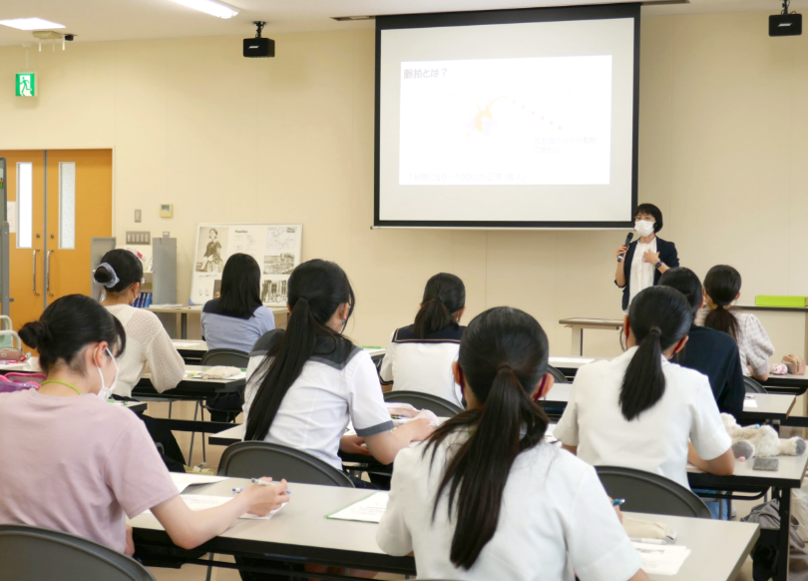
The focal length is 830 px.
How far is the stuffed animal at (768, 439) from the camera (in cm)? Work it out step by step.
Edge pixels: (722, 421), (805, 446)
Physical size ≈ 23.7 cm
Apparent size = √((805 - 722)² + (446 - 421)²) = 87 px
Depth = focal length × physical size / apparent size = 830 × 23.7 / 87 = 226.1 cm
